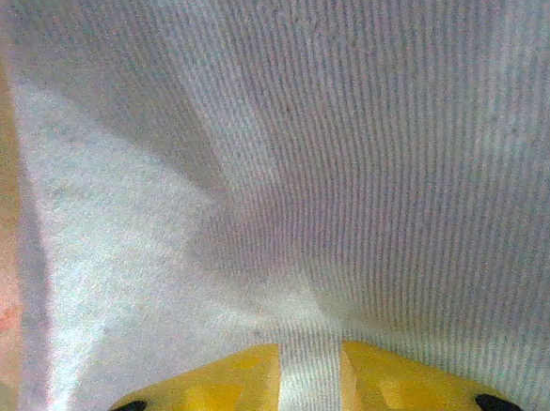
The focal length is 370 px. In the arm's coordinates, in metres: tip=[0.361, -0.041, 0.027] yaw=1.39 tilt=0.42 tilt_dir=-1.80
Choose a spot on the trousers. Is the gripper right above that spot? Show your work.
Trousers: pixel (375, 132)
Spot straight below the gripper: (324, 335)
Offset right in the picture: about 0.011 m
Offset up in the picture: about 0.056 m
Picture right, in the arm's axes = (cos(yaw), sin(yaw)) = (cos(1.39), sin(1.39)) = (0.180, 0.984)
Picture up, in the arm's axes = (-sin(yaw), cos(yaw)) = (-0.984, 0.180)
Move = offset right * picture right + offset up * picture up = 0.011 * (0.180, 0.984) + 0.056 * (-0.984, 0.180) = (-0.053, 0.021) m
New position = tip + move = (0.361, -0.041) + (-0.053, 0.021) = (0.308, -0.020) m
Length of the move = sqrt((-0.053)^2 + 0.021^2) = 0.057 m
Lined up (within 0.02 m)? 0.057 >= 0.02, so no
